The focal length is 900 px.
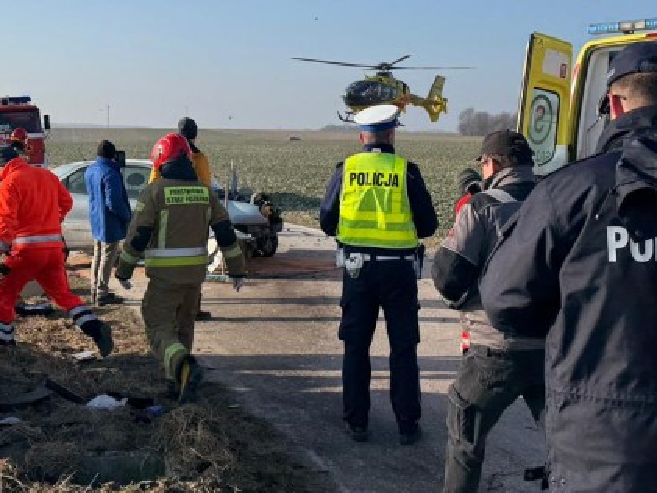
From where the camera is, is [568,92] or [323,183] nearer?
[568,92]

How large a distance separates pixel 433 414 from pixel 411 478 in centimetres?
122

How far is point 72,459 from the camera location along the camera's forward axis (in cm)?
456

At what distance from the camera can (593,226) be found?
2.40m

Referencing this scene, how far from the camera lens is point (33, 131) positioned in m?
20.0

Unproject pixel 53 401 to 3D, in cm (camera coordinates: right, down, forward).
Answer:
(-176, 99, 570)

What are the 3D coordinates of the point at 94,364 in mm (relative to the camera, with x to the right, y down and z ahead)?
(-1842, 923, 7003)

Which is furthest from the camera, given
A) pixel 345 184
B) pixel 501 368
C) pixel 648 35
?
pixel 648 35

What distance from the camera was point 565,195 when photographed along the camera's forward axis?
2437mm

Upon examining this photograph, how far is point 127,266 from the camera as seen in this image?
239 inches

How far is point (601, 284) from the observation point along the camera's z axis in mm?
2394

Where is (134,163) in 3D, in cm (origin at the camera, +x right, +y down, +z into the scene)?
(-284, -122, 1295)

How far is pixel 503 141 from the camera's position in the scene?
446 centimetres

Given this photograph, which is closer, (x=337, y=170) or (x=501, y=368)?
(x=501, y=368)

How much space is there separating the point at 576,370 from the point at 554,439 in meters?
0.22

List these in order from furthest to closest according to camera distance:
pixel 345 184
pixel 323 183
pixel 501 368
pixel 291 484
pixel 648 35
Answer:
pixel 323 183
pixel 648 35
pixel 345 184
pixel 291 484
pixel 501 368

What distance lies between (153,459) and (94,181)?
4928 mm

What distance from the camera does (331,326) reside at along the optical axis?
8850 mm

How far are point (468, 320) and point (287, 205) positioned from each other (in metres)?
19.1

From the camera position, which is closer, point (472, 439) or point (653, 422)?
point (653, 422)

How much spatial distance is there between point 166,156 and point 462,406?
298 centimetres

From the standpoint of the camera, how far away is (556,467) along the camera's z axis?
2.58 meters

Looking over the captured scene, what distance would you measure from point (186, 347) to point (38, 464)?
6.10 ft
